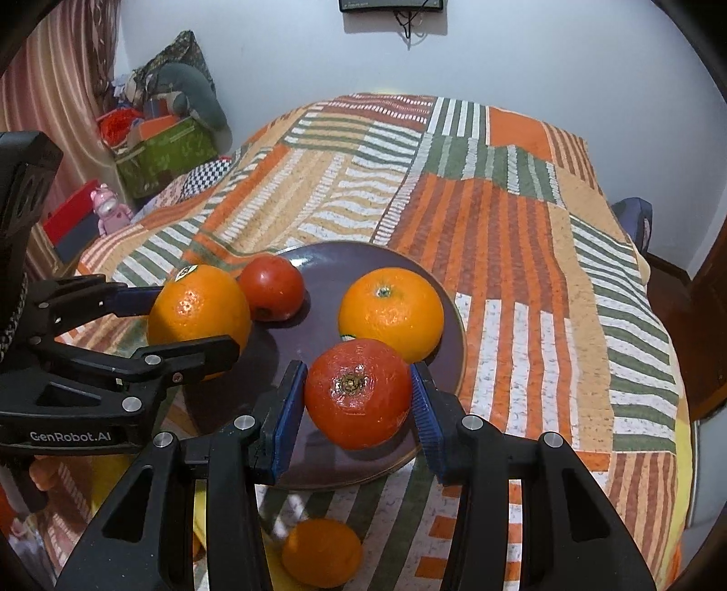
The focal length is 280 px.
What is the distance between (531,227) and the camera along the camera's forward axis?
0.839 feet

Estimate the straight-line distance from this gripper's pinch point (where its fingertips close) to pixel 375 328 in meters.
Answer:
0.03

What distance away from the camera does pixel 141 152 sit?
0.91 m

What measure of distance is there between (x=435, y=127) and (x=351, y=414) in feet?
1.49

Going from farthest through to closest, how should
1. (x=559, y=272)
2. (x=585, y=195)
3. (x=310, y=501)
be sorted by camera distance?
(x=585, y=195) > (x=559, y=272) > (x=310, y=501)

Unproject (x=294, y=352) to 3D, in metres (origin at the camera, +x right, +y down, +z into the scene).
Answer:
(-0.042, 0.035, 0.189)

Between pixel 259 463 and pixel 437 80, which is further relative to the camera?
pixel 437 80

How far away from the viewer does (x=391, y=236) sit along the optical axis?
26.0 centimetres

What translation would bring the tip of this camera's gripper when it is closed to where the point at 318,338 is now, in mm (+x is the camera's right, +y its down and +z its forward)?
(-27, -11, 65)

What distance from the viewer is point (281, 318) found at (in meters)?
0.20

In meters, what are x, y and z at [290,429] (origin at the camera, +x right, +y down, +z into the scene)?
(-0.021, 0.041, 0.081)

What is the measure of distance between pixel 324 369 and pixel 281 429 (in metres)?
0.04

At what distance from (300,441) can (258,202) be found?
10.71 inches

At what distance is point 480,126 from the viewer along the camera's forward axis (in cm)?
37.5

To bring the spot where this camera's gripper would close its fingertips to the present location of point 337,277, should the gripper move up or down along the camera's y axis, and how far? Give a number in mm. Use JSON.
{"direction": "up", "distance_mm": 55}

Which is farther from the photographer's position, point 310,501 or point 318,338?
point 318,338

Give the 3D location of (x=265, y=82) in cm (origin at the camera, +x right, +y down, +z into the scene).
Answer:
(-43.4, -105.3, 100.2)

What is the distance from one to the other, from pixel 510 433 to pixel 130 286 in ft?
1.28

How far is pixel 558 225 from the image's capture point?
0.847 feet

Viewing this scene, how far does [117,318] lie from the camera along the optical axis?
20.9 centimetres

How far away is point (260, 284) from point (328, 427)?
0.12m

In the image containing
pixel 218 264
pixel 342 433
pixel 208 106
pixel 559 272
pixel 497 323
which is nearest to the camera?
pixel 342 433

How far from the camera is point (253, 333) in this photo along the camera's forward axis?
7.89 inches

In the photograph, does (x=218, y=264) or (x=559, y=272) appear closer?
(x=559, y=272)

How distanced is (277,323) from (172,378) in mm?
113

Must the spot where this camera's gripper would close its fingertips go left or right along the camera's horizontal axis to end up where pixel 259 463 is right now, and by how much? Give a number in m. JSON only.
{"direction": "left", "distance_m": 0.026}

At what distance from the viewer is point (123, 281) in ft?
0.84
